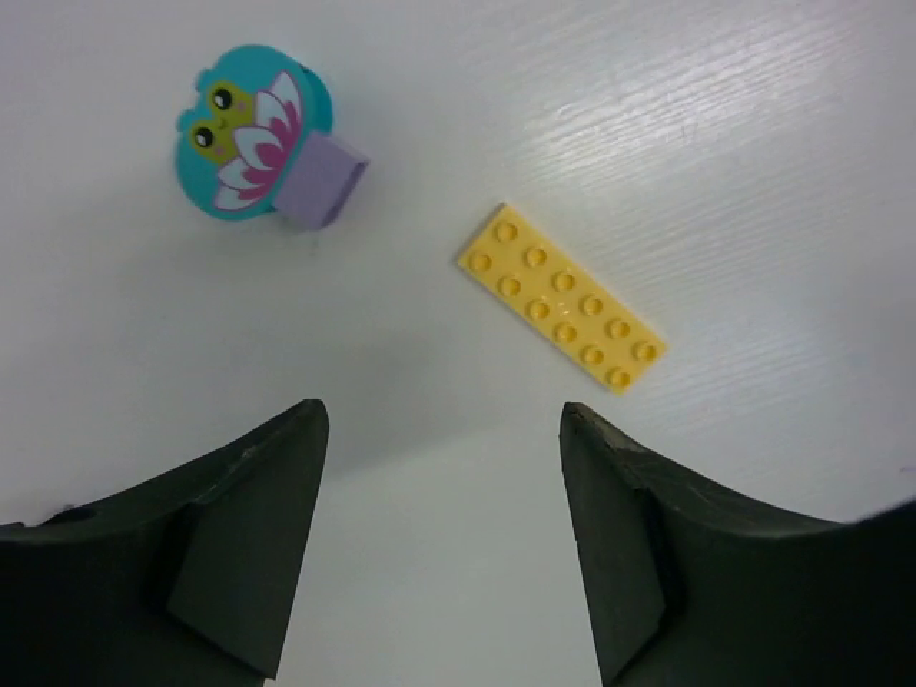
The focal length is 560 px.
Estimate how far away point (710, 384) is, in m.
0.256
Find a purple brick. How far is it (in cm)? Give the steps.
Position in the image: (322, 178)
Endpoints: (295, 221), (342, 142)
Apparent size = sqrt((342 - 295)^2 + (221 - 142)^2) = 92 px
Real size: about 3.3 cm
Depth = focal length * real size / apparent size = 560 * 3.3 / 92 = 20.1 cm
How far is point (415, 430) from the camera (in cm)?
26.7
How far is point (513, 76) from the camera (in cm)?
21.7
